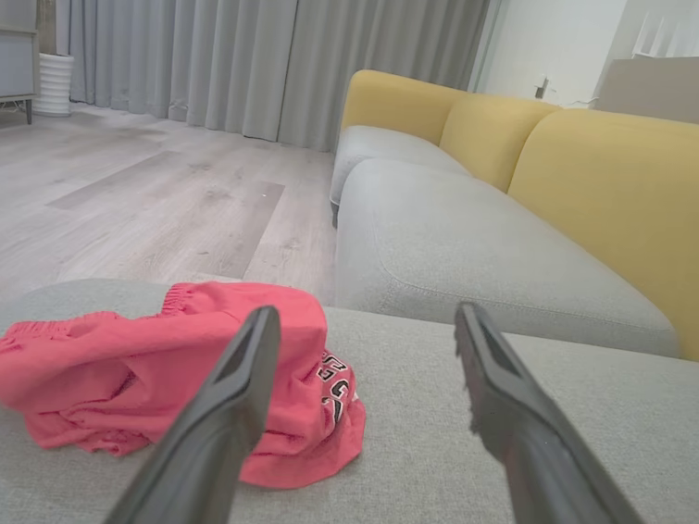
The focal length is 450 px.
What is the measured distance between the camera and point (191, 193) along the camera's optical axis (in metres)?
2.007

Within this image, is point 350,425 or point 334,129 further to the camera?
point 334,129

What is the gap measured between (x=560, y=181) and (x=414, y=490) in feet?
4.267

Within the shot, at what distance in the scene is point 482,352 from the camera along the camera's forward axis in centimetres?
8.5

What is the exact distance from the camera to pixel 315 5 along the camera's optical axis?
3.454 m

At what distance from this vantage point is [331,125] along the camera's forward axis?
376.7 centimetres

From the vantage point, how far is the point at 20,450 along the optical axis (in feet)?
0.832

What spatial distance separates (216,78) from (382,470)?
3805 mm

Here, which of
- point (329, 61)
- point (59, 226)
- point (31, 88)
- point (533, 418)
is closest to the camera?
point (533, 418)

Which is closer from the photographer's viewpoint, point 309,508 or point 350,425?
point 309,508

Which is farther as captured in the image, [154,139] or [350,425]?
[154,139]

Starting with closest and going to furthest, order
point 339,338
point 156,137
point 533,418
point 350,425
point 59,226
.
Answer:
1. point 533,418
2. point 350,425
3. point 339,338
4. point 59,226
5. point 156,137

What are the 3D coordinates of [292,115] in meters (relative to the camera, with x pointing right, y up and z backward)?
(-0.464, 1.191, -3.735)

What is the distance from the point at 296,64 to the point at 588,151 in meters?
2.866

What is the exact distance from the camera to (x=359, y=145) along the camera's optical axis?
202.4 centimetres

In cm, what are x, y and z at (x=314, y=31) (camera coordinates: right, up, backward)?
(-26.8, 176.0, -351.9)

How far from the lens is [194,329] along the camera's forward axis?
0.249m

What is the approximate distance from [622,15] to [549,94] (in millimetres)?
509

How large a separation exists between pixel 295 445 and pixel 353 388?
79mm

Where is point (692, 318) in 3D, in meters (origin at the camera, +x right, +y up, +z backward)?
(0.620, -0.101, -0.781)

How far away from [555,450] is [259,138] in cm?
391.7

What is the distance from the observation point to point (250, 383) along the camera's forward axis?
0.082 meters

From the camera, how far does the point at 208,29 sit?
348.9 cm
